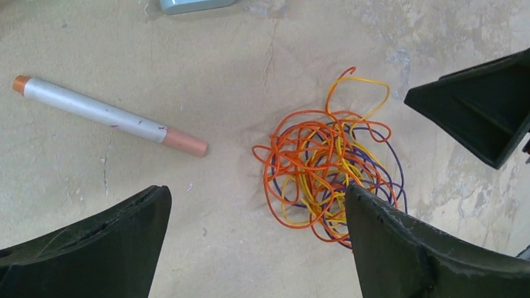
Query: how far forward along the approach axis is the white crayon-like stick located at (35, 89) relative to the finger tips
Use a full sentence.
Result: The fingertips would draw level with the white crayon-like stick located at (35, 89) after a forward move of 7.4 cm.
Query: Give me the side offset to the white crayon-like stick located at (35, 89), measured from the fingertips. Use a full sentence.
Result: The off-center distance of the white crayon-like stick located at (35, 89) from the gripper centerline is 13.7 cm left.
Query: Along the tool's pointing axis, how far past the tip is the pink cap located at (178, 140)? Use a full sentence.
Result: The pink cap located at (178, 140) lies ahead of the gripper tips, along the gripper axis, by 7.5 cm.
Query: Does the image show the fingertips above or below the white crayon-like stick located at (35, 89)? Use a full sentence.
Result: In the image, the fingertips are below the white crayon-like stick located at (35, 89).
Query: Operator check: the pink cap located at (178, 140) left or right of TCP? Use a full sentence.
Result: Measured against the claw, the pink cap located at (178, 140) lies left.
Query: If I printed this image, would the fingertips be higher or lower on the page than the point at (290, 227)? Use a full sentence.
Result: In the image, the fingertips appear higher than the point at (290, 227).
